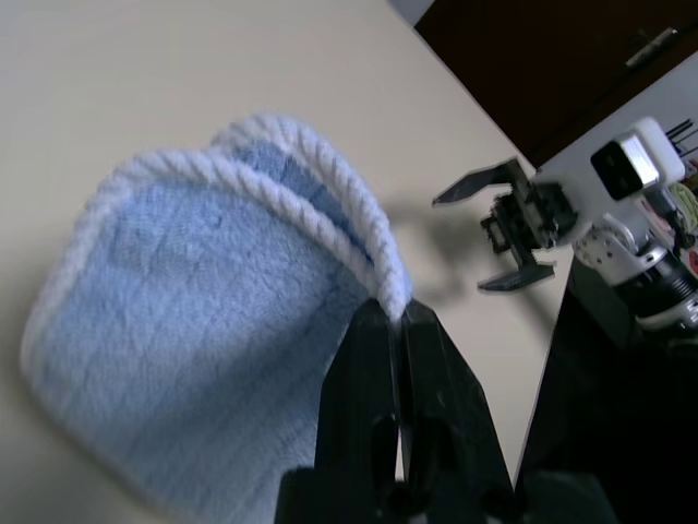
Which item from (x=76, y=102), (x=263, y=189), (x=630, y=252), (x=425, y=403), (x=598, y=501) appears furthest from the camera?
(x=630, y=252)

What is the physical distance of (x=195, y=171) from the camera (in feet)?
0.37

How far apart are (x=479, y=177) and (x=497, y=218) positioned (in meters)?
0.05

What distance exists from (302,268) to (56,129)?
226mm

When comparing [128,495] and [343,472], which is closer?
[343,472]

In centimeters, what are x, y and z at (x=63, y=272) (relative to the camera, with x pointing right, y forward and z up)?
(-8.4, 12.6, -0.2)

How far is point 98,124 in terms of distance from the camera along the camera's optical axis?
0.28 meters

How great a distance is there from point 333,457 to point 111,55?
350 millimetres

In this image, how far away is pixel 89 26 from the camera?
31.5cm

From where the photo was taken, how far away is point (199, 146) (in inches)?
12.47

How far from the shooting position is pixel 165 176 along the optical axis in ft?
0.38

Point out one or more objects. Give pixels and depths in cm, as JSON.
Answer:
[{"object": "whitish hem", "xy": [328, 213], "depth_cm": 12.4}]

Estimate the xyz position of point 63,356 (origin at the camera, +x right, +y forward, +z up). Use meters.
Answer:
(-0.089, 0.135, -0.028)

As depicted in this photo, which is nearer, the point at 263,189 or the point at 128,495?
the point at 263,189

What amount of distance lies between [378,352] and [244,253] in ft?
0.18

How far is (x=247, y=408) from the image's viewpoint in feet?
0.47

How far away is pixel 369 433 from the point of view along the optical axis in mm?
73

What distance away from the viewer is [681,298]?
38.5 centimetres
